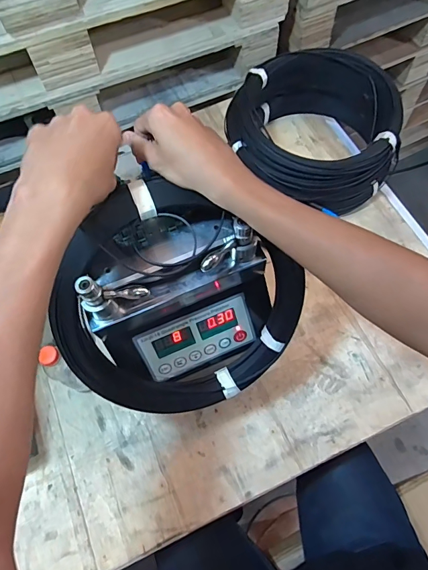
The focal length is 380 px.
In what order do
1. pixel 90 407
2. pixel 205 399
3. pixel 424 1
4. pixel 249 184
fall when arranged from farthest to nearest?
pixel 424 1, pixel 90 407, pixel 205 399, pixel 249 184

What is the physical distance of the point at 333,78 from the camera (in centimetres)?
77.0

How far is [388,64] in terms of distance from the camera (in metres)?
1.220

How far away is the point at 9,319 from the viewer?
0.256 meters

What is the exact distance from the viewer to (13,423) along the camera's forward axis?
0.813ft

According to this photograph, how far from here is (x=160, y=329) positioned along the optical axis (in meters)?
0.488

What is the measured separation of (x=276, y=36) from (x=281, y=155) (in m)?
0.432

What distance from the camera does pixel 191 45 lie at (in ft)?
2.834

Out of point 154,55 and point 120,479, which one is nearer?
point 120,479

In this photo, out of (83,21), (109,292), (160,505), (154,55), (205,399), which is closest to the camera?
(109,292)

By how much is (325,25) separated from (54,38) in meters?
0.644

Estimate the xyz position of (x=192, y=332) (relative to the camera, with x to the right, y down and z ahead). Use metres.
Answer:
(-0.028, 0.062, 0.502)

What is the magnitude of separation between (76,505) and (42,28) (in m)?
0.819

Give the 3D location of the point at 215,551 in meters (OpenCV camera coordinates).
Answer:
(0.002, 0.372, 0.535)

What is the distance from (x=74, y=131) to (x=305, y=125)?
0.654 m

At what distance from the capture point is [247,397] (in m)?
0.622

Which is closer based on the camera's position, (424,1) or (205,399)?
(205,399)

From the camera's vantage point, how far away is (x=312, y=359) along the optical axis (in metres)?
0.638

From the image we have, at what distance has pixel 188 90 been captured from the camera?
965 millimetres

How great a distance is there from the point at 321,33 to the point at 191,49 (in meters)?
0.349

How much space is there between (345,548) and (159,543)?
0.272 m

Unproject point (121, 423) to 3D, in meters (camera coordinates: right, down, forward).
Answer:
(-0.148, 0.222, 0.614)
